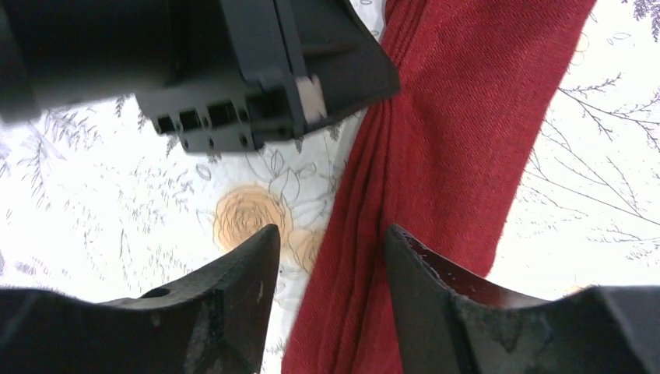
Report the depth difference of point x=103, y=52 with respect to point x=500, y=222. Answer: -10.1 centimeters
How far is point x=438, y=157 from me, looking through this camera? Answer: 16.2 centimeters
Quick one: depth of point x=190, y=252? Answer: 17.5 centimeters
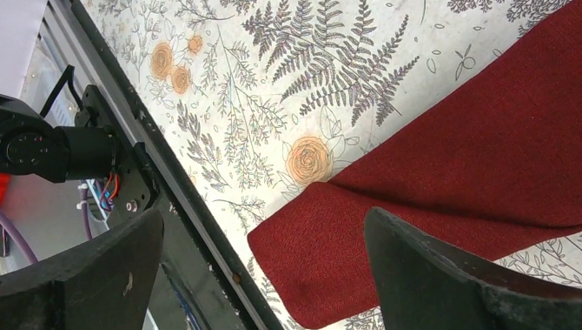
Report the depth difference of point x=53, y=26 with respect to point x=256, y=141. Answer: 23.2 centimeters
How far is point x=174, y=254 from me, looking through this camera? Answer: 38.9 centimeters
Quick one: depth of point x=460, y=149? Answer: 20.8 centimeters
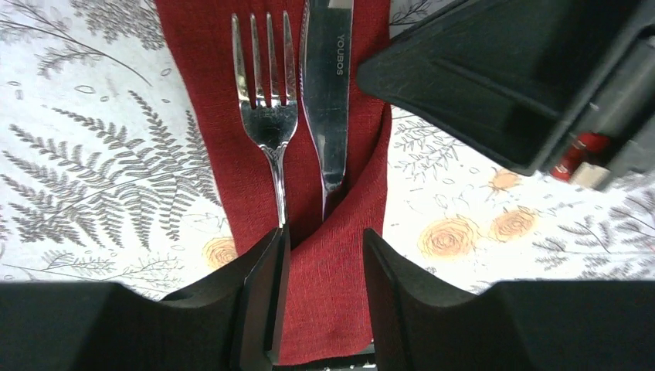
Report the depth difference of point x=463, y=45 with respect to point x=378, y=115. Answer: -5.3 centimeters
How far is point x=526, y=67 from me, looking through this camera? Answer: 10.4 centimeters
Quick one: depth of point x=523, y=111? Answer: 10.9 centimeters
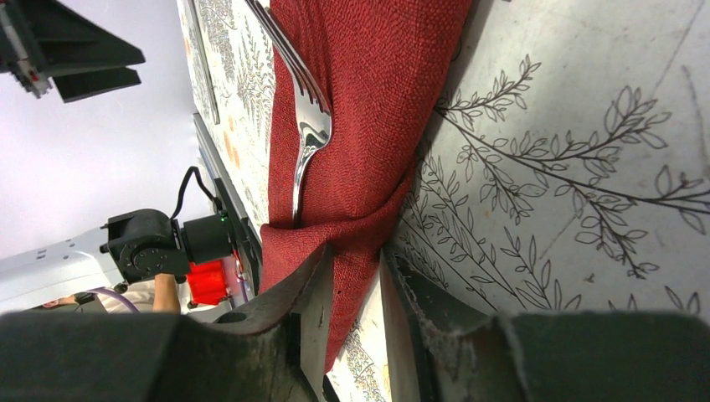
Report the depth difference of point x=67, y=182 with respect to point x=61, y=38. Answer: 34.3 centimeters
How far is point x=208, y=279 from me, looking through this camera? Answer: 89.3 centimeters
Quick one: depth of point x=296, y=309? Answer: 7.9 centimeters
